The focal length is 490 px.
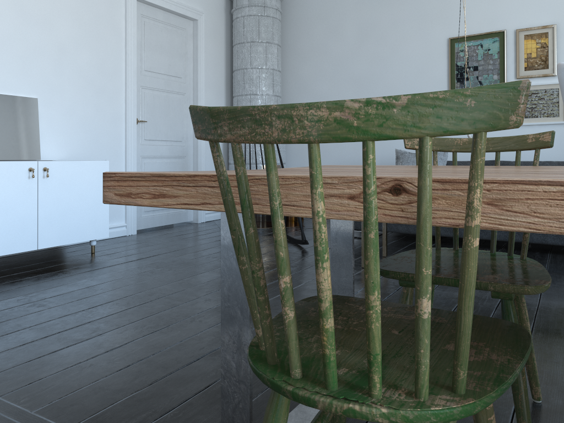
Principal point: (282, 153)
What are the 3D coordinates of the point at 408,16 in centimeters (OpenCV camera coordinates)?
(142, -153, 543)

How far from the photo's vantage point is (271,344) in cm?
70

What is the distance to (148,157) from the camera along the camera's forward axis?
5055 millimetres

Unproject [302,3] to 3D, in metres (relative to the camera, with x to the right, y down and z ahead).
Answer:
(0.26, -1.90, 6.13)

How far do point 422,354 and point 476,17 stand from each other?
16.8ft

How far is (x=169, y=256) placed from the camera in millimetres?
3702

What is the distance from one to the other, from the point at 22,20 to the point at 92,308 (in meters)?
2.57

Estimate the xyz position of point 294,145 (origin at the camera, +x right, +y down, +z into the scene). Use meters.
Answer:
(0.16, -0.11, 6.17)

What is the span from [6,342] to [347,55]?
471 cm

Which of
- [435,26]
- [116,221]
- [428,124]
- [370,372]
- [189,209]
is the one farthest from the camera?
[435,26]

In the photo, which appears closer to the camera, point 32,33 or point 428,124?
point 428,124

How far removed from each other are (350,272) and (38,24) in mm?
3545

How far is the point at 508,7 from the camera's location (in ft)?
16.1

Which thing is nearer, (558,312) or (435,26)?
(558,312)

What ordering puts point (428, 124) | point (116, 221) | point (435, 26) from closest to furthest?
point (428, 124), point (116, 221), point (435, 26)

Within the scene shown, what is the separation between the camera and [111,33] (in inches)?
181

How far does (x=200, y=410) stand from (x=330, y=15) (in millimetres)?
5187

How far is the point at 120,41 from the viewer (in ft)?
15.3

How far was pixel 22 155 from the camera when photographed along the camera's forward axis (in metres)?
3.79

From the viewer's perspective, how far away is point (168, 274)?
3.11m

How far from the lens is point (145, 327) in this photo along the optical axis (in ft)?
7.02

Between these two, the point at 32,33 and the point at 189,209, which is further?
the point at 32,33

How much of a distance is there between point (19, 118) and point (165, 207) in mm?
3477
